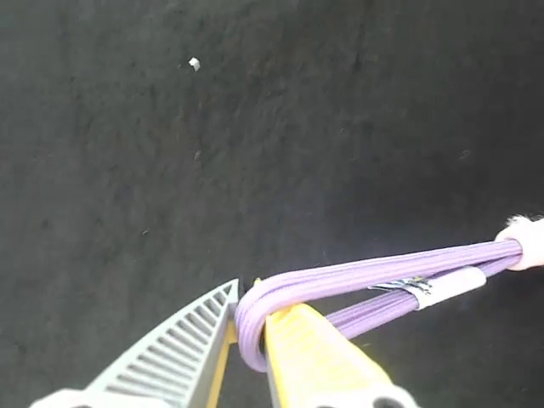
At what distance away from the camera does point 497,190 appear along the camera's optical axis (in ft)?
0.713

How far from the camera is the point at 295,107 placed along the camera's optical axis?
0.229 meters

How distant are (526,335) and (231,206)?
186mm

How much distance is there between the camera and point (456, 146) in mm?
217

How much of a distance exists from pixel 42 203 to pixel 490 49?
0.290 m

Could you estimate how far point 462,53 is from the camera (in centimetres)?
21.2

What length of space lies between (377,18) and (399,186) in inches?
3.74

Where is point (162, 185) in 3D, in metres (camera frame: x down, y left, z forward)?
(-0.009, 0.063, 0.243)

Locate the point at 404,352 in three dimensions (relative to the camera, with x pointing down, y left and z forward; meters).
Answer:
(0.091, -0.084, 0.232)

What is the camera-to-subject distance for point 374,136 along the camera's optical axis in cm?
22.3

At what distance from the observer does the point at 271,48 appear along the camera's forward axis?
0.228 m

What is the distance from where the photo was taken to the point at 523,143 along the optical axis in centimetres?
21.3

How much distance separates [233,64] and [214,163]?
6.1 centimetres

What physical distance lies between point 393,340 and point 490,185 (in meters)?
0.105

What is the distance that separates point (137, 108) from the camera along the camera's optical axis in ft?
0.794

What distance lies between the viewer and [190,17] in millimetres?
234

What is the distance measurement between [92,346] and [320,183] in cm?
19.4

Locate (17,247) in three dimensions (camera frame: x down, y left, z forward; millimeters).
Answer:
(33, 173, 273)
